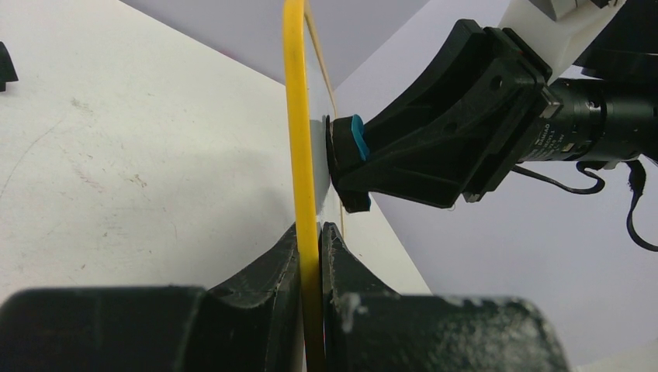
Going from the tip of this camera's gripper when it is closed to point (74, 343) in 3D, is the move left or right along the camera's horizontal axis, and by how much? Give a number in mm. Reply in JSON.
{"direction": "left", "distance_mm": 18}

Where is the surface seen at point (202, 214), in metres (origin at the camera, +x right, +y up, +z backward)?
(-0.139, -0.027, -0.372)

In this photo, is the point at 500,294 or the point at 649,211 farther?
the point at 500,294

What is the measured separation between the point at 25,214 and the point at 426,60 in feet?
2.683

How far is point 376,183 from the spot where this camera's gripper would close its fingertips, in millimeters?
85

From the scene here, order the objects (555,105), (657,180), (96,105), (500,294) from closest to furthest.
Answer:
1. (555,105)
2. (96,105)
3. (657,180)
4. (500,294)

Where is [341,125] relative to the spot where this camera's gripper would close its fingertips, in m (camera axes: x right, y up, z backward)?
(0.014, 0.058, -0.063)

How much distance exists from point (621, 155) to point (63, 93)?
1.569 feet

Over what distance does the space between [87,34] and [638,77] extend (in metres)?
0.542

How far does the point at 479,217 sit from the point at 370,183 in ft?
1.950

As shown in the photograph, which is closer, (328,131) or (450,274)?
(328,131)

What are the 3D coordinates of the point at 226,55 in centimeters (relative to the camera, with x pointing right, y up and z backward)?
(-21.0, 28.2, -69.8)

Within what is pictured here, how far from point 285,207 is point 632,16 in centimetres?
41.6

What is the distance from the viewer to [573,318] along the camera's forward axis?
629 mm

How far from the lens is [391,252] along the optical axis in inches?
27.86

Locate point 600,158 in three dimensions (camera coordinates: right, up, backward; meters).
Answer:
(0.188, 0.022, -0.228)

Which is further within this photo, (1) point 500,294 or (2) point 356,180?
(1) point 500,294

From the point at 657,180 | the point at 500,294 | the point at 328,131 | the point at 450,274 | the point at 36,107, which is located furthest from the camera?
the point at 450,274

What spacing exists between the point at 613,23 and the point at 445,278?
0.646 metres

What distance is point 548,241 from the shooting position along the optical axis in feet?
2.157

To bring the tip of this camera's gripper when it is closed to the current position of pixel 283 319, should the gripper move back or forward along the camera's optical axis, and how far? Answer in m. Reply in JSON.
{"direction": "back", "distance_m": 0.081}

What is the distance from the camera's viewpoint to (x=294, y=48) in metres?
0.097

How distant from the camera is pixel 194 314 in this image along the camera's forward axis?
0.033 meters

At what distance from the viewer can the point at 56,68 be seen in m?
0.341

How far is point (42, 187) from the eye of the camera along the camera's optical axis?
260 millimetres

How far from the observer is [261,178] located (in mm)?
506

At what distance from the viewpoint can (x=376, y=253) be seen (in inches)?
25.62
